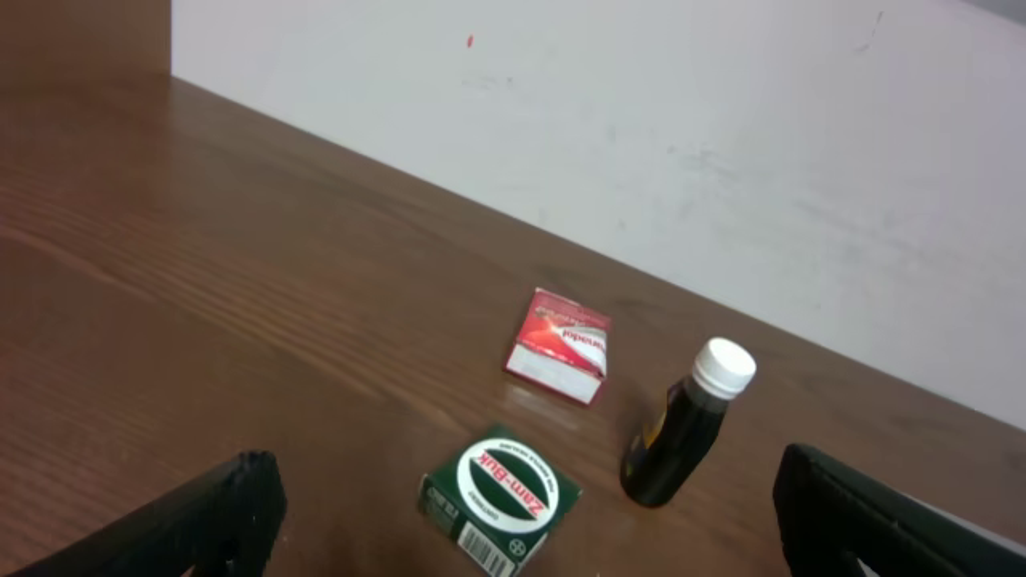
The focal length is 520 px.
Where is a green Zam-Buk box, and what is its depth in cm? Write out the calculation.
Pixel: (497, 497)
Endpoints: (455, 458), (543, 539)
Apparent span = √((543 − 455)² + (539 − 458)²) = 120 px
Real span ≈ 5.9 cm
Distance from the camera = focal length × real span / apparent span = 520 × 5.9 / 120 = 25.6 cm
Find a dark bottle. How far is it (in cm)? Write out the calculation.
Pixel: (667, 449)
Endpoints: (665, 407), (712, 441)
Apparent span = √((712 − 665)² + (441 − 407)²) = 58 px
Real span ≈ 3.2 cm
Distance from the camera = focal length × real span / apparent span = 520 × 3.2 / 58 = 28.7 cm
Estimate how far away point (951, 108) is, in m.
0.47
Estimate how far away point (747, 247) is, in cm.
56.7
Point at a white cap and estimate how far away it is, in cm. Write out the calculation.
Pixel: (725, 363)
Endpoints: (701, 353), (746, 385)
Apparent span = √((746 − 701)² + (385 − 353)²) = 55 px
Real span ≈ 2.9 cm
Distance from the camera = focal length × real span / apparent span = 520 × 2.9 / 55 = 27.4 cm
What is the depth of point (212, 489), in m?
0.08
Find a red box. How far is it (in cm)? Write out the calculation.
Pixel: (557, 355)
Endpoints: (521, 329), (604, 363)
Apparent span = √((604 − 521)² + (363 − 329)²) = 90 px
Real span ≈ 6.4 cm
Distance from the camera = focal length × real span / apparent span = 520 × 6.4 / 90 = 37.0 cm
